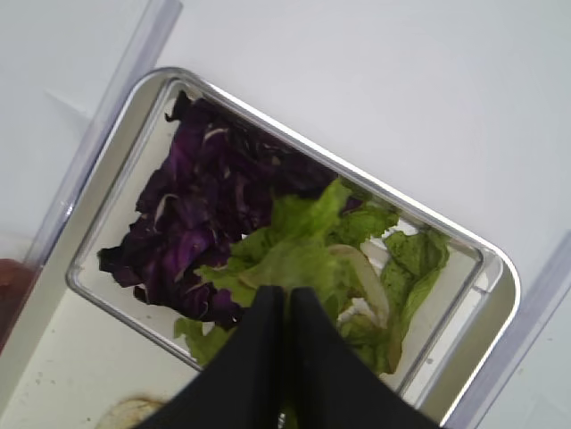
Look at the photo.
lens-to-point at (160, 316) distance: 295 mm.
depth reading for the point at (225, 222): 256 mm.
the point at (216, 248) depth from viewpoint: 271 mm.
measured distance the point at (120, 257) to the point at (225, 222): 70 mm.
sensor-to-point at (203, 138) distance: 261 mm.
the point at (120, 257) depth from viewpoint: 268 mm.
